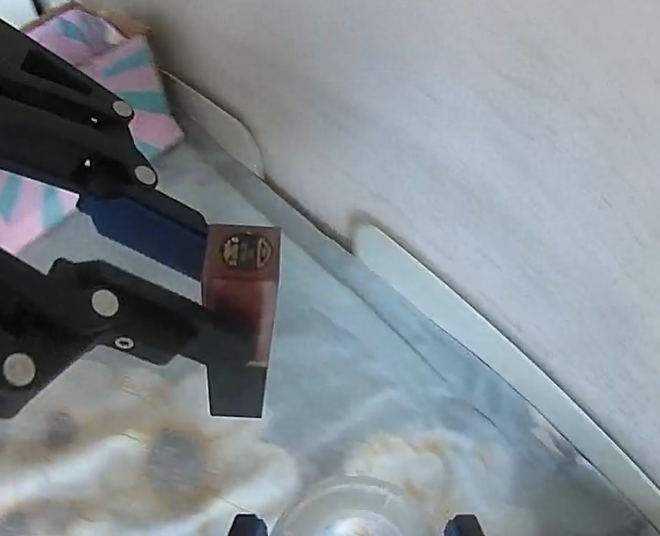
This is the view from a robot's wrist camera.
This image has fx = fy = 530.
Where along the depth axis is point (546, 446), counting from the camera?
9.2 inches

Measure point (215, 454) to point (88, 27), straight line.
17.5 inches

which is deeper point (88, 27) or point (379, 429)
Point (88, 27)

